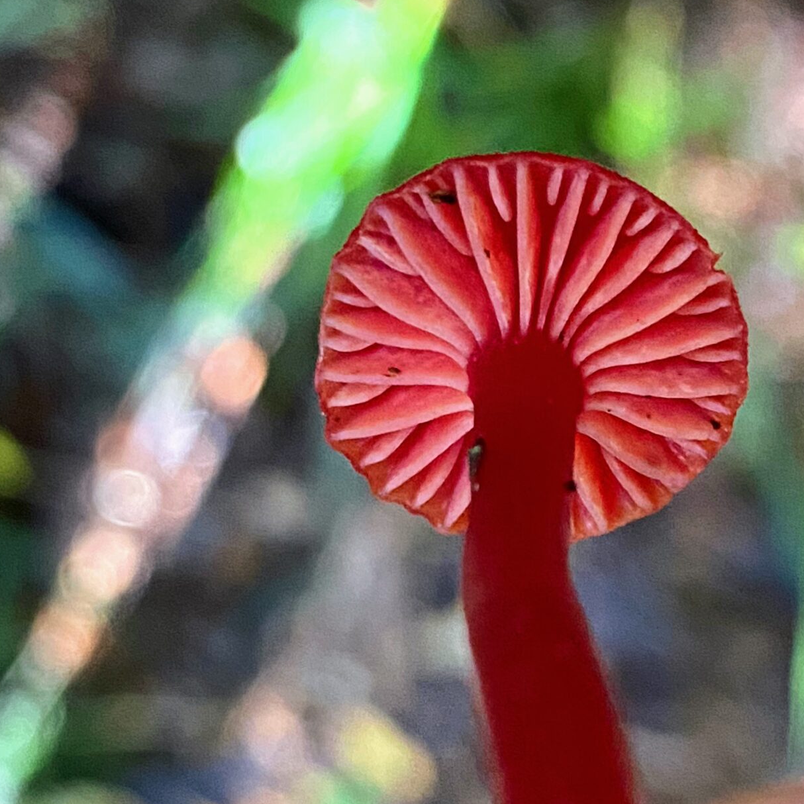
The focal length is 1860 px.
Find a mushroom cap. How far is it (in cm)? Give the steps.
Position in the image: (518, 288)
Edges: (324, 313), (743, 347)
Span in the image = sqrt((743 - 324)^2 + (347 - 313)^2) = 420 px
Actual span: about 2.2 cm
Distance = focal length * actual span / span in the image = 1860 * 2.2 / 420 = 9.7 cm
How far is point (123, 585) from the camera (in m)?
0.139
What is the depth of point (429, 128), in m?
0.134
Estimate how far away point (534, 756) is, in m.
0.092
